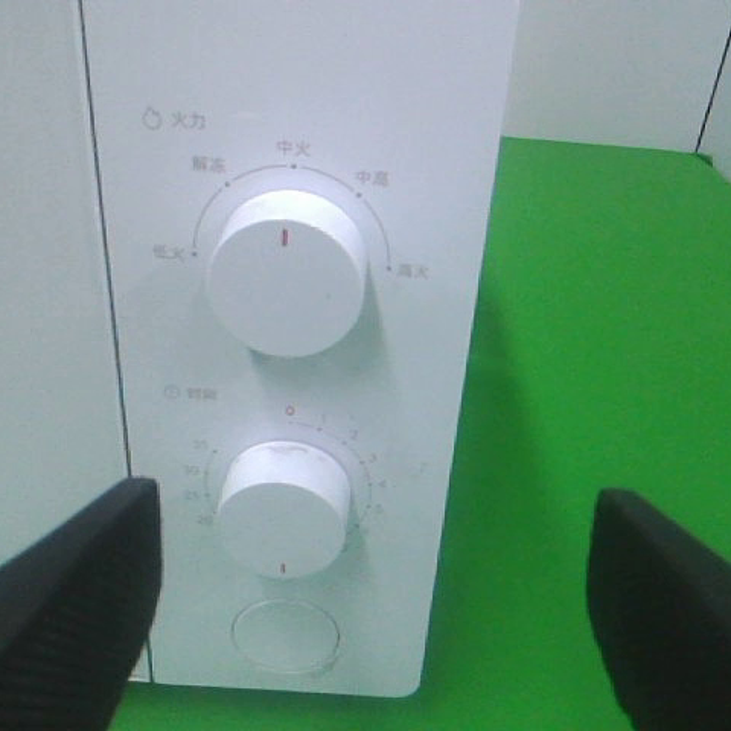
hmm, the white box-shaped microwave oven at (264, 171)... left of my hand or right? Format: JSON -> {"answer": "left"}
hmm, the round white button at (287, 273)... left of my hand or right? Format: JSON -> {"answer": "left"}
Looking at this wrist-camera photo, should the end effector go up or down to be pointed right at the round white button at (287, 273)? Format: JSON -> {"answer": "up"}
How far ahead of the fingertips is the round white button at (287, 273), measured along the gripper's pointing direction in centimeters? Format: JSON -> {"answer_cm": 6.5}
